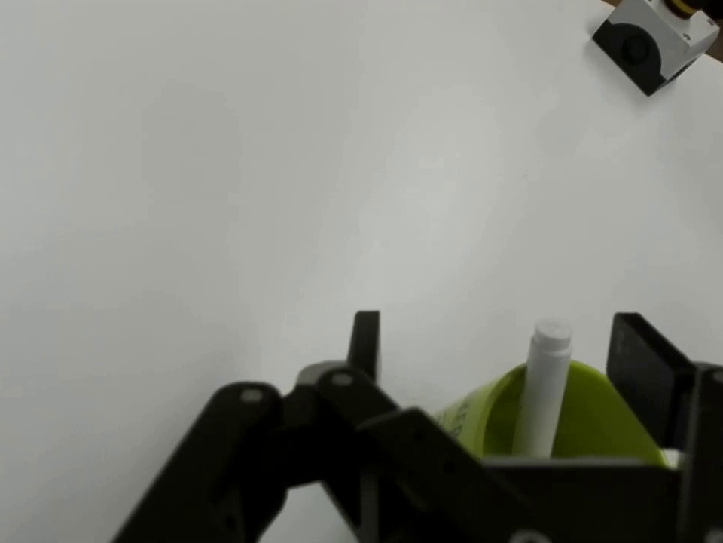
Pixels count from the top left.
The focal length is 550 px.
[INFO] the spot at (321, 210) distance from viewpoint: 32 centimeters
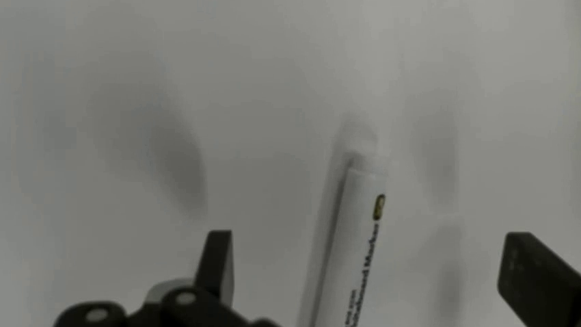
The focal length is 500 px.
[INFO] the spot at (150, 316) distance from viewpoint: 11 centimeters
